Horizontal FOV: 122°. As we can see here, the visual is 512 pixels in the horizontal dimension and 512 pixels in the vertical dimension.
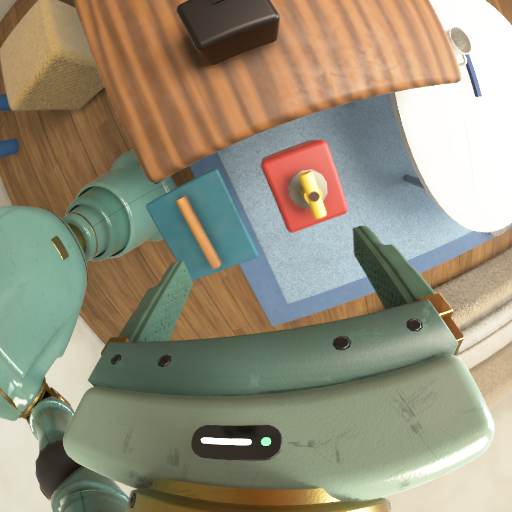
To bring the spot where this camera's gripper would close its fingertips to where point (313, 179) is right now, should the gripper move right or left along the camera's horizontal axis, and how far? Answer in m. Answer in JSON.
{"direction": "right", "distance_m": 0.075}

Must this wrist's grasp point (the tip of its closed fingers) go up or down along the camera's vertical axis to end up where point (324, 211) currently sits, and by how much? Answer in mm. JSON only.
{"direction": "up", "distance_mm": 68}

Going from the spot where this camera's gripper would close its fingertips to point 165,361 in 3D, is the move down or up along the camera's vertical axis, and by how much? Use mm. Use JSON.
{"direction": "down", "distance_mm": 30}

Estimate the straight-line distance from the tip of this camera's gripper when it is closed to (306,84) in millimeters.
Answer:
393

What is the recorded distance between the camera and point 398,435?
3.0cm

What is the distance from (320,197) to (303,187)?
1.17 inches

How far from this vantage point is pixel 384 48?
304 millimetres

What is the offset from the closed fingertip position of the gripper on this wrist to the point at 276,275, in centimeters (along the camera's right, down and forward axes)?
(11.6, 11.6, 128.7)

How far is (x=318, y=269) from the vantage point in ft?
4.624

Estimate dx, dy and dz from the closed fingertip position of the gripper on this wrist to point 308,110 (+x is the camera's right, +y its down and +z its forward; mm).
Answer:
(92, -278, 239)

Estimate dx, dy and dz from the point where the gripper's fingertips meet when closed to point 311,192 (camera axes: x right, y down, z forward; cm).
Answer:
(7.3, -9.3, 18.0)

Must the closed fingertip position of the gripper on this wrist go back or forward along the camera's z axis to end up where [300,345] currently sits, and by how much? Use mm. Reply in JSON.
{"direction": "back", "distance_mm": 94}

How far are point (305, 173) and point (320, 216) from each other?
68mm

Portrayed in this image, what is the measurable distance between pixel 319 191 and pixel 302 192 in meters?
0.032

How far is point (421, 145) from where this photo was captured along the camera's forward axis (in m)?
0.586

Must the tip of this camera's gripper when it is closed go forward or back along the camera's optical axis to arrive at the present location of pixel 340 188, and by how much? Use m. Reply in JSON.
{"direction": "forward", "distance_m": 0.233}

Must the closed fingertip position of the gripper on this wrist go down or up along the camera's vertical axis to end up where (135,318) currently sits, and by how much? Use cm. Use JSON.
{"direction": "down", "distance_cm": 3.0}

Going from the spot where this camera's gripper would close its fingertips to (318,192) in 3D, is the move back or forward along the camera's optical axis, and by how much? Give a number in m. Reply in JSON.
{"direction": "forward", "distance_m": 0.184}

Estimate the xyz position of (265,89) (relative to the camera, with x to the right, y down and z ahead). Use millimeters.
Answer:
(18, -309, 371)

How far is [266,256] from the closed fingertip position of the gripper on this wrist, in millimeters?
1231
